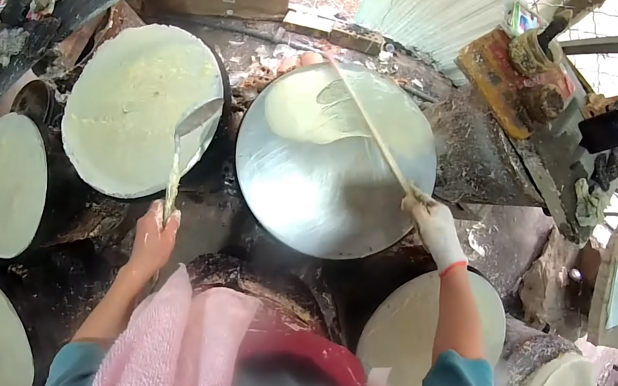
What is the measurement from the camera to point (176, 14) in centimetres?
139.4

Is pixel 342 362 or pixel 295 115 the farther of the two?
pixel 295 115

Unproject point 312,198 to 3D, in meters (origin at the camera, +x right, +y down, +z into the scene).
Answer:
(0.006, 0.009, 0.605)

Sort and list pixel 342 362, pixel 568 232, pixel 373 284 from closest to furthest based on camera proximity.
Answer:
pixel 342 362 → pixel 568 232 → pixel 373 284

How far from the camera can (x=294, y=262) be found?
1.312 m

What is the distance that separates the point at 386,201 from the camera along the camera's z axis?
0.608 meters

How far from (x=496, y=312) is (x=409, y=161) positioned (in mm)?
402

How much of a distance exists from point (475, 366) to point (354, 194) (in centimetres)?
36.9

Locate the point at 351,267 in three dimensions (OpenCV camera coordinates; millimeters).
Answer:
(111, 191, 818)

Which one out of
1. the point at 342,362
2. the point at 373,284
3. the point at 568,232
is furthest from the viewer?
the point at 373,284

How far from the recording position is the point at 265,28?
138.4 cm

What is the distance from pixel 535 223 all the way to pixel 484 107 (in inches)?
48.14

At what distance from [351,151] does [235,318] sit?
0.398 m

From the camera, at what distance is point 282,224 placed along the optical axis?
23.74 inches

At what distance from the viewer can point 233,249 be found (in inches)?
52.58

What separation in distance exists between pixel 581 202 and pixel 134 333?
78.8 cm

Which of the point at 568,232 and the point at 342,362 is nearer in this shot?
the point at 342,362

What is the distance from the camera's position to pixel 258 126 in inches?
24.25

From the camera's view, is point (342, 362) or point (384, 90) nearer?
point (342, 362)

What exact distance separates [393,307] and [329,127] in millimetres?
371

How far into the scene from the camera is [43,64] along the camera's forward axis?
0.659 meters

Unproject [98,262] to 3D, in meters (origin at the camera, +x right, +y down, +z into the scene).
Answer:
(-0.791, 0.241, 1.014)

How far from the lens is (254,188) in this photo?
1.980 feet
